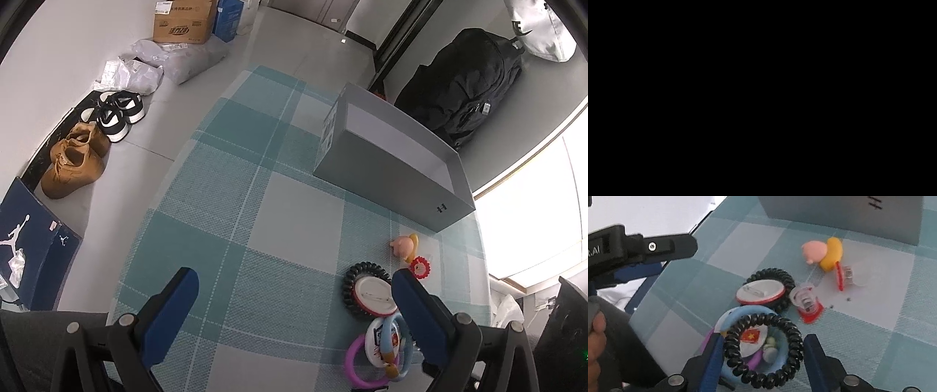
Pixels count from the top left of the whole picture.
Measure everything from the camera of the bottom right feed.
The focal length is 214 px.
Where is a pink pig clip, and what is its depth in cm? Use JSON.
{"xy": [814, 249], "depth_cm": 16.7}
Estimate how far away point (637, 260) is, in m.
0.11
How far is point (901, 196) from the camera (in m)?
0.13
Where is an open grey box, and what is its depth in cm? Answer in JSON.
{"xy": [842, 199], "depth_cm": 16.6}
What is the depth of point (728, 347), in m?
0.12
